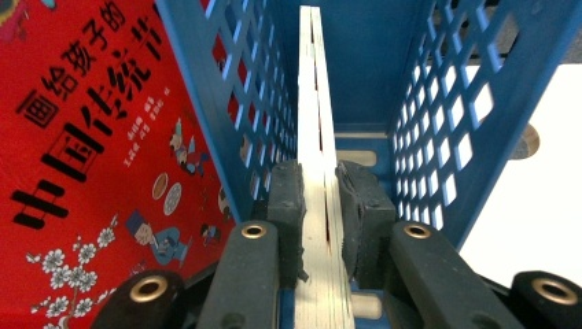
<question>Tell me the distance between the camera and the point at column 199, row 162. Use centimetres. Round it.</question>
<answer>17</answer>
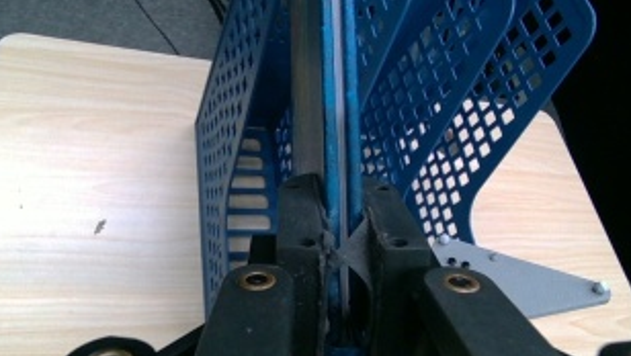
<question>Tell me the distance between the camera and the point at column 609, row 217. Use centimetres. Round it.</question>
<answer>140</answer>
